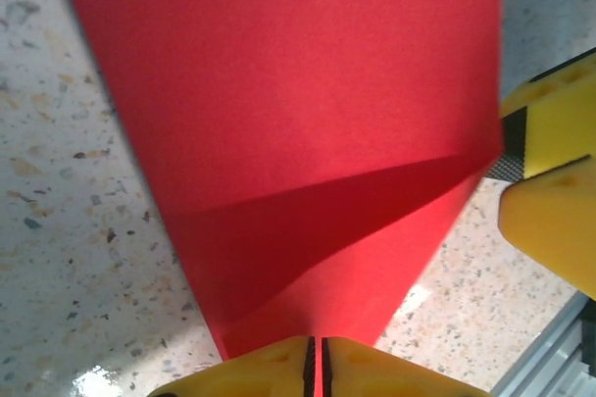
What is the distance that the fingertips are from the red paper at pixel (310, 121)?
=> Approximately 2 inches.
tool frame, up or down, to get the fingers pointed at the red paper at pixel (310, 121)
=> Up.
